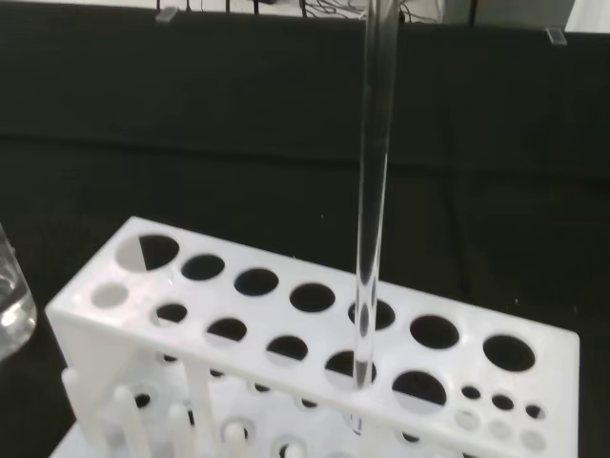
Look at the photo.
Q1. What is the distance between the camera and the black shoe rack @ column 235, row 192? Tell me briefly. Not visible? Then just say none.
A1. none

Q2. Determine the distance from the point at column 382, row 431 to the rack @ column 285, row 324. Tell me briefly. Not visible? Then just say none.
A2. Best guess: 0.060 m.

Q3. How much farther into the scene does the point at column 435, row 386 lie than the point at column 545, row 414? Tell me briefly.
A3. Roughly 0.115 m.

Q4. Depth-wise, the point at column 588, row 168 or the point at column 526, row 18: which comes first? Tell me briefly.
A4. The point at column 588, row 168, by the look of it.

